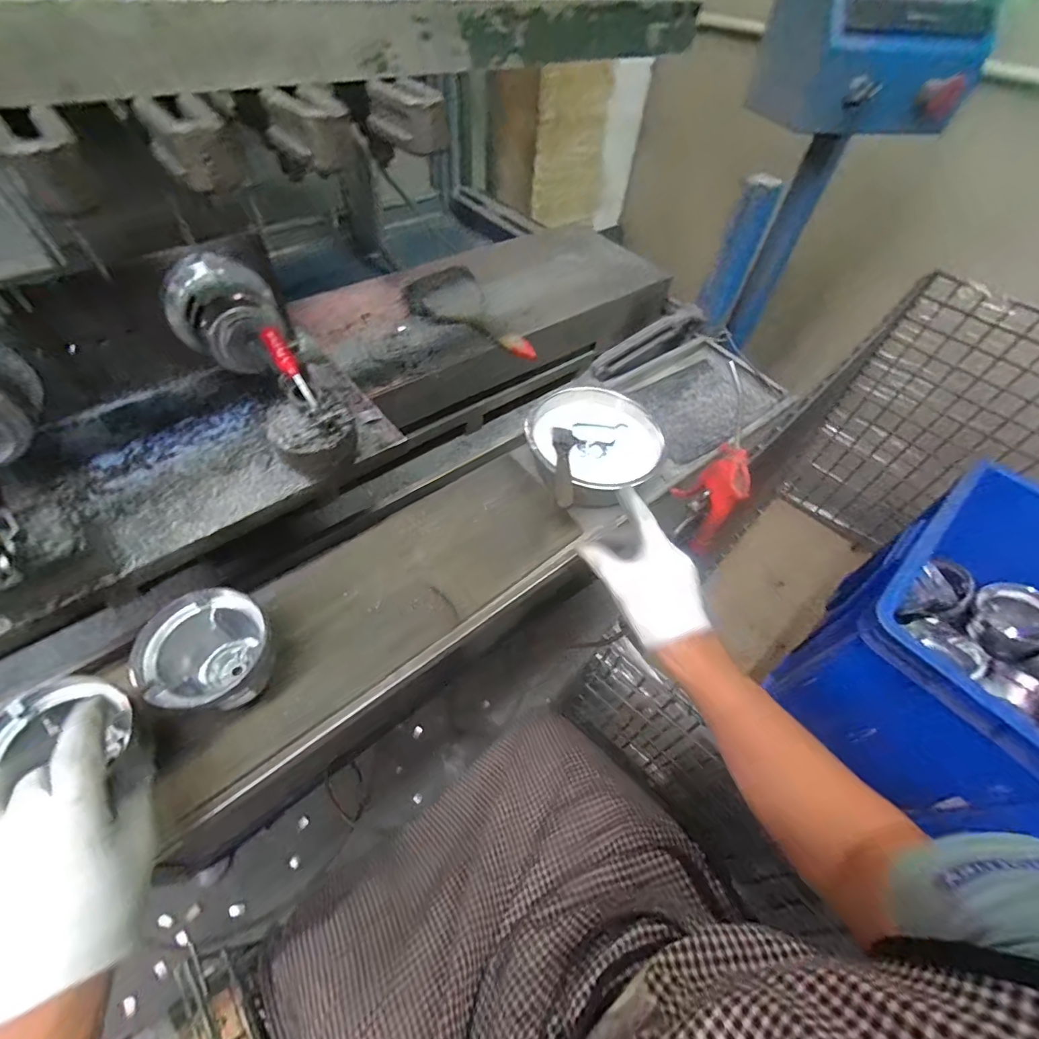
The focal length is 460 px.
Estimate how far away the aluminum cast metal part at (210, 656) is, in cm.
39.2
